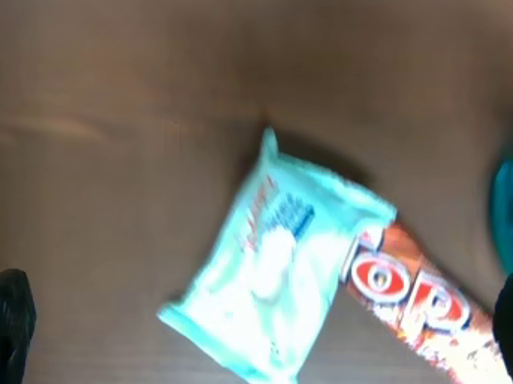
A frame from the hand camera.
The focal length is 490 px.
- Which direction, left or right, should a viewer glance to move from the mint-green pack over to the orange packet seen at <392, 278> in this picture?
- right
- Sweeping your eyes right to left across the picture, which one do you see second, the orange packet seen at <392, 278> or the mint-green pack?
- the mint-green pack
